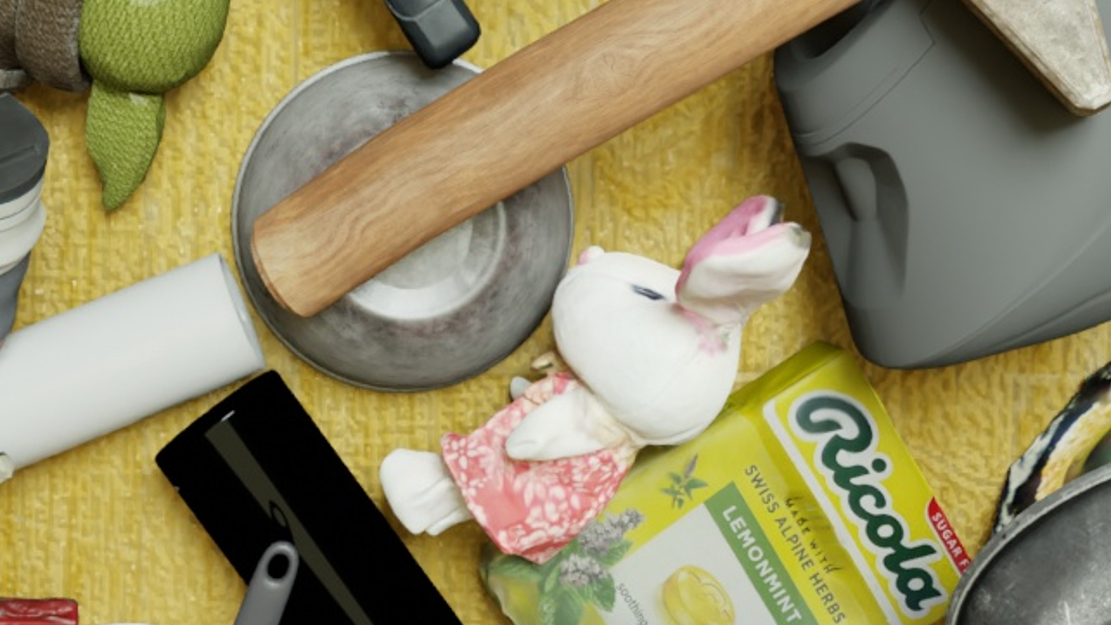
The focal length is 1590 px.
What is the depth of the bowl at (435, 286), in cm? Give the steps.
Opposite edges: (229, 217), (574, 217)
Actual span: about 13.9 cm
Span in the image = 574 - 229 = 345 px
Depth = focal length * actual span / span in the image = 1590 * 13.9 / 345 = 64.1 cm
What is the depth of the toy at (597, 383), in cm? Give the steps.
Opposite edges: (760, 196), (432, 535)
Actual span: about 18.3 cm
Span in the image = sqrt((760 - 432)^2 + (535 - 196)^2) = 472 px
Depth = focal length * actual span / span in the image = 1590 * 18.3 / 472 = 61.6 cm
